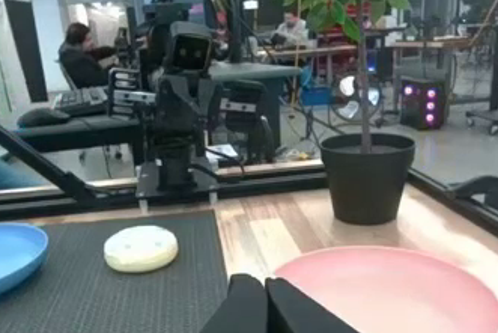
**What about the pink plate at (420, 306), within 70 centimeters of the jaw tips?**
Yep

